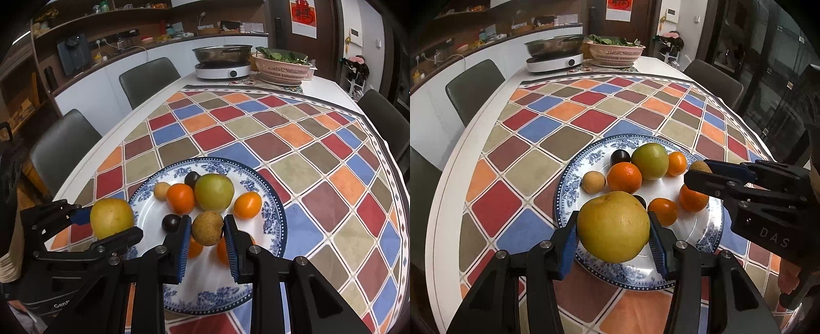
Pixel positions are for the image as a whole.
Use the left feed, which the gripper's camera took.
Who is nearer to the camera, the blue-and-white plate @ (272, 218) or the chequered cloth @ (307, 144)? blue-and-white plate
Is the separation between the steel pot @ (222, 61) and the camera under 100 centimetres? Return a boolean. True
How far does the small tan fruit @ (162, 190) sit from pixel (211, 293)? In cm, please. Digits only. 14.4
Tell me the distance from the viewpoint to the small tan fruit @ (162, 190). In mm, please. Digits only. 210
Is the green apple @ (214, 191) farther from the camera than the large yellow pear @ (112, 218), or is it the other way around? green apple
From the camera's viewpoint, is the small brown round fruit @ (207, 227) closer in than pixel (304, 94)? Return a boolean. True
